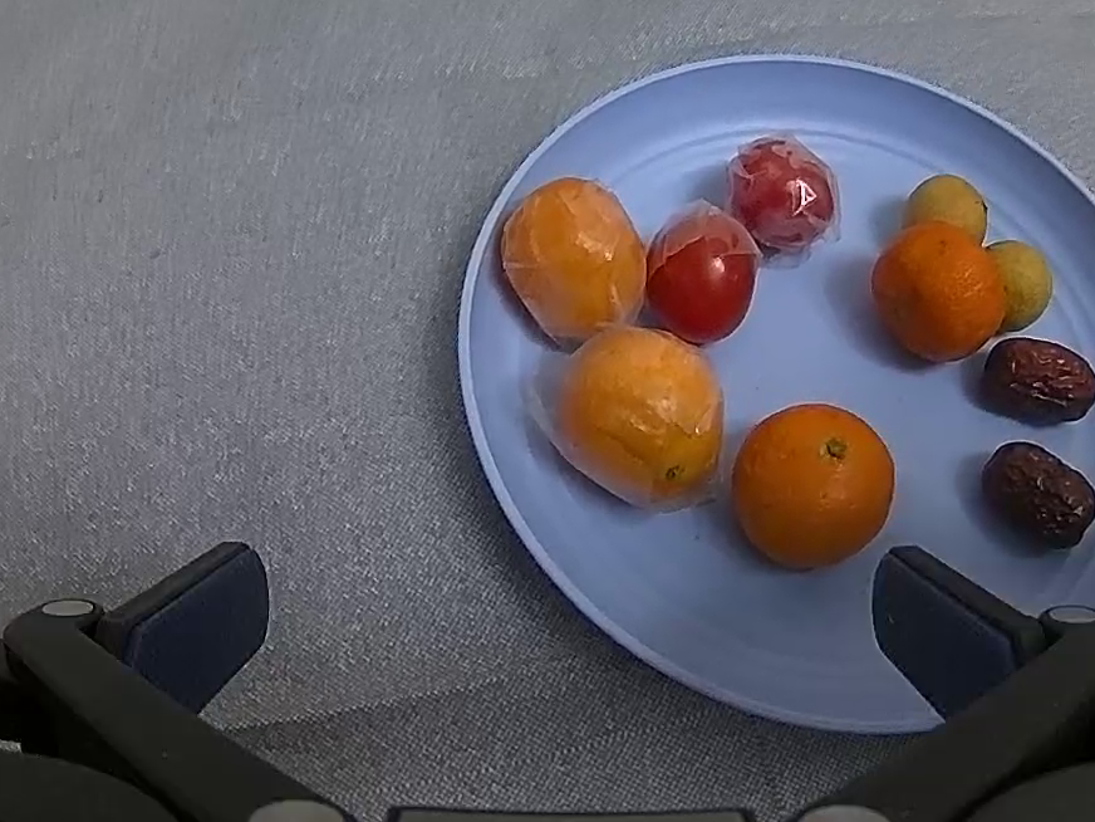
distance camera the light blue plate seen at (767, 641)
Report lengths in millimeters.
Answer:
The light blue plate seen at (767, 641) sits about 203 mm away.
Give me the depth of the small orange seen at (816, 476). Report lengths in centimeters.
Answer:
20.1 cm from the camera.
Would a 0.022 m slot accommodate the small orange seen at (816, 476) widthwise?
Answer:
No
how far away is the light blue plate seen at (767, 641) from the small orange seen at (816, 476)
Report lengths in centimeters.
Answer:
Estimated: 4.0 cm.
